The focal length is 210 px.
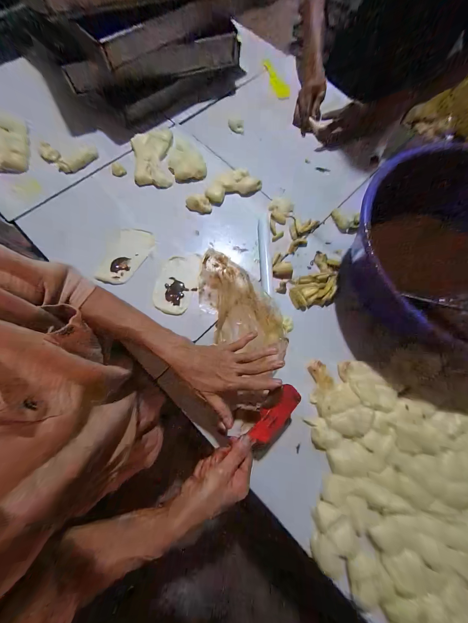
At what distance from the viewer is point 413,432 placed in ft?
1.27

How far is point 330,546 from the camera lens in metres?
0.34

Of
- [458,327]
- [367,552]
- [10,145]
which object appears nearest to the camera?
[367,552]

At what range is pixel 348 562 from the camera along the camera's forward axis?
0.34m

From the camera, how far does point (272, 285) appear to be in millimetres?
487

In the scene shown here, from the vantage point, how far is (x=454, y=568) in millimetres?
343

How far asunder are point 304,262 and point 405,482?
0.45 meters

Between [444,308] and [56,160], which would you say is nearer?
[444,308]

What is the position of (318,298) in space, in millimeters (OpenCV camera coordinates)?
(189, -30, 467)

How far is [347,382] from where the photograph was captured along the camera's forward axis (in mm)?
408

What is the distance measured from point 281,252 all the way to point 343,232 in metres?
0.17

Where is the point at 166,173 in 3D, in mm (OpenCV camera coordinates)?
(-178, -363, 550)

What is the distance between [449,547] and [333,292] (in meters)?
0.47

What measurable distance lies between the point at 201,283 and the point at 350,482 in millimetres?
470

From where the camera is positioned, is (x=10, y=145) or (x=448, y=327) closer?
(x=448, y=327)

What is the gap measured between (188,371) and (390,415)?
383 mm

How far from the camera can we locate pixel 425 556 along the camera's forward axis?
348 mm

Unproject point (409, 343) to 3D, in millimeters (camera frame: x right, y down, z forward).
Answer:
(369, 66, 441)

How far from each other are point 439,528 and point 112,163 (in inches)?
40.05

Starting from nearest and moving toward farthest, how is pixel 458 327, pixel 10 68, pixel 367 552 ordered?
pixel 367 552
pixel 458 327
pixel 10 68

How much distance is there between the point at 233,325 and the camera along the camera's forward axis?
448mm

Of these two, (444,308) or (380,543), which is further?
(444,308)

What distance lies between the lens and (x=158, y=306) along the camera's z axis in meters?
0.46
